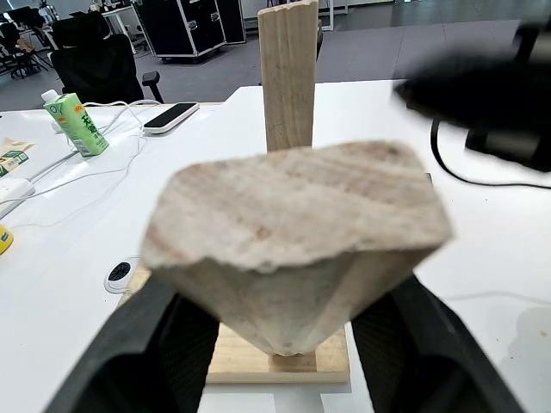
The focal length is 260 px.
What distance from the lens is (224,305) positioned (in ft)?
0.209

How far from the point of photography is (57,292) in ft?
0.960

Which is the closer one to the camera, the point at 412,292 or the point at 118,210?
the point at 412,292

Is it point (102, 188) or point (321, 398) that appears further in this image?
point (102, 188)

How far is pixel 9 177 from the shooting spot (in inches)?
19.48

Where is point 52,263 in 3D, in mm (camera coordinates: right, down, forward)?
(-285, 49, 325)

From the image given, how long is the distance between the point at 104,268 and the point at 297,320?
320mm

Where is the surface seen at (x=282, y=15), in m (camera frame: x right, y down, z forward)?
(0.001, -0.072, 0.091)

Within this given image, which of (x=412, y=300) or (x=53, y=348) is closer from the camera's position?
(x=412, y=300)

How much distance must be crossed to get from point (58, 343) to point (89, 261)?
100mm

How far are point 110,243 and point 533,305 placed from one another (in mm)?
457

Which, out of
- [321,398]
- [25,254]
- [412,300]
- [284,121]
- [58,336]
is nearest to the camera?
[412,300]

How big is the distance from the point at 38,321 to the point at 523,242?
1.683ft

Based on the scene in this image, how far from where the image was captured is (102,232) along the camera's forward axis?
35.3cm

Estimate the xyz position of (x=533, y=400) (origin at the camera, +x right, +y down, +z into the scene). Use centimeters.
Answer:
(18.4, 12.8, 18.3)

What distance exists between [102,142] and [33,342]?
40.3 cm

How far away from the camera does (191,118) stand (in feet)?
1.912

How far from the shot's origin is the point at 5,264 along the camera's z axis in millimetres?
334

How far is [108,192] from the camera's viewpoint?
0.417m

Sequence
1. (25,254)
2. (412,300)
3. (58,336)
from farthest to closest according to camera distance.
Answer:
(25,254), (58,336), (412,300)

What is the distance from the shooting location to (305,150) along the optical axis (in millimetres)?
56

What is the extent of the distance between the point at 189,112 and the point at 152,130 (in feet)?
0.318

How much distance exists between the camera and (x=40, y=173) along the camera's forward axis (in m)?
0.488
